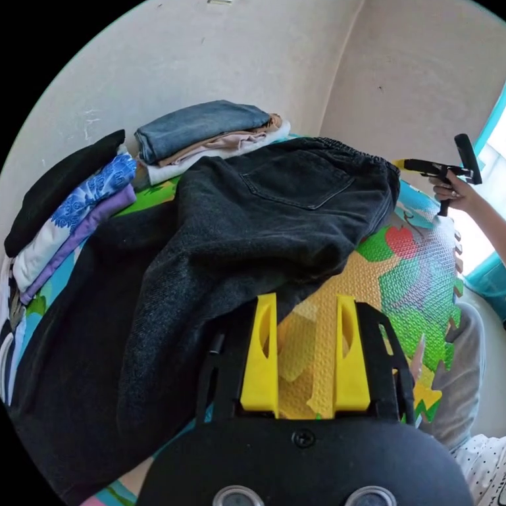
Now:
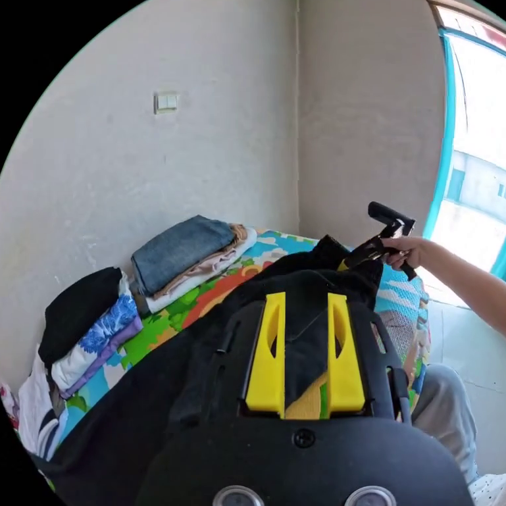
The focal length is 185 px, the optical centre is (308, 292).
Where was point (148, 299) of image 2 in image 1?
[150, 168]
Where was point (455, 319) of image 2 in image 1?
hidden
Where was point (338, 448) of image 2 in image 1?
on the gripper
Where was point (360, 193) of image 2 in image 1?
[390, 134]
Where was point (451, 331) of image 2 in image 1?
hidden
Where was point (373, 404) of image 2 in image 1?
on the gripper
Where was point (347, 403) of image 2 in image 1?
on the gripper
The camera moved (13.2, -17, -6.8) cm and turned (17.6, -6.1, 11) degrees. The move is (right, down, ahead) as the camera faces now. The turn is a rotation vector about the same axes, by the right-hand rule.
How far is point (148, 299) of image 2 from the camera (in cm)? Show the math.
In image 1: (150, 168)
Lens distortion: too large to triangulate
Depth: about 52.3 cm
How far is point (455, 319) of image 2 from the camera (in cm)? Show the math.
In image 1: hidden, so can't triangulate
Depth: about 144.2 cm
